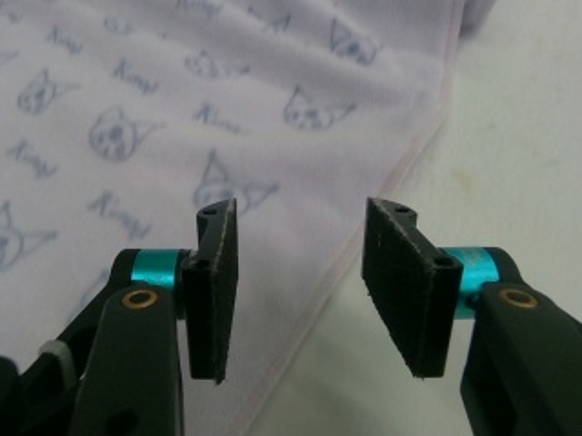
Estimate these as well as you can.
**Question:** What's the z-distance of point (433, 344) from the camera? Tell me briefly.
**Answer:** Maybe 0.074 meters.

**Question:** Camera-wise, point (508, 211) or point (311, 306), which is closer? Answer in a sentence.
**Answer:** That would be point (311, 306).

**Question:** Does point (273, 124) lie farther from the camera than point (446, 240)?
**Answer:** yes

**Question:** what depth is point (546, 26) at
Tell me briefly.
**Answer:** 0.213 meters from the camera.

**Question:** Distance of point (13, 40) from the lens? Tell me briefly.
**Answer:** Looks like 0.189 meters.

